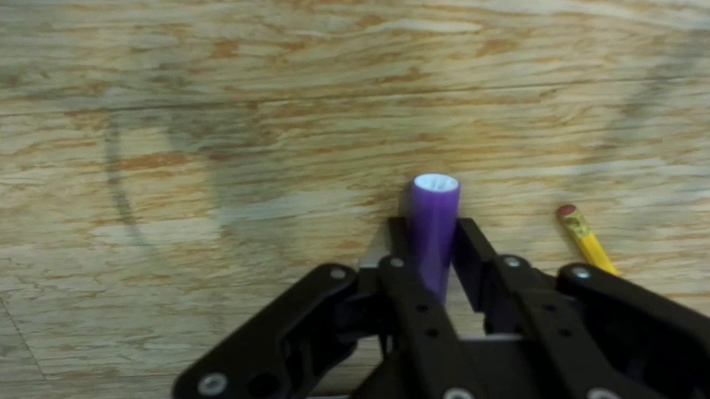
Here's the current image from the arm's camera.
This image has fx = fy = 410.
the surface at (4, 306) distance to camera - 19.0 cm
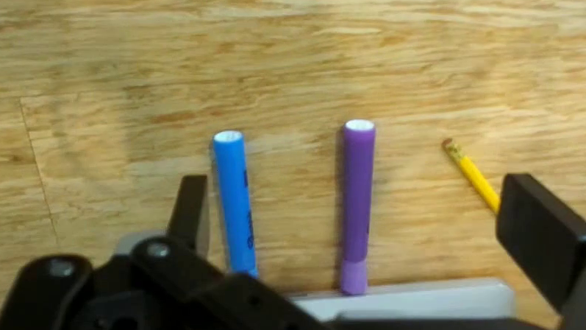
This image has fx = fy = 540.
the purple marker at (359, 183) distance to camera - 32.6 cm
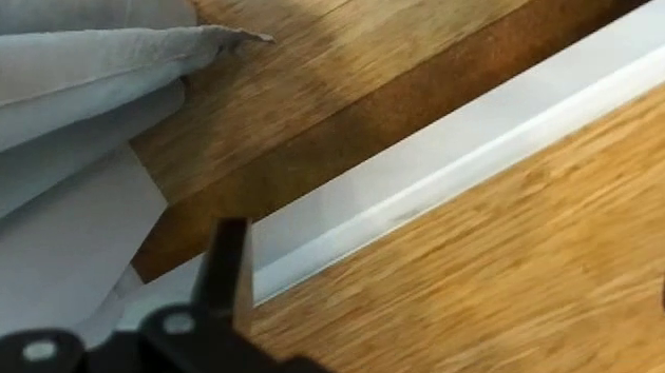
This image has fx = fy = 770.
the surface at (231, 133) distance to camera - 142.5 cm
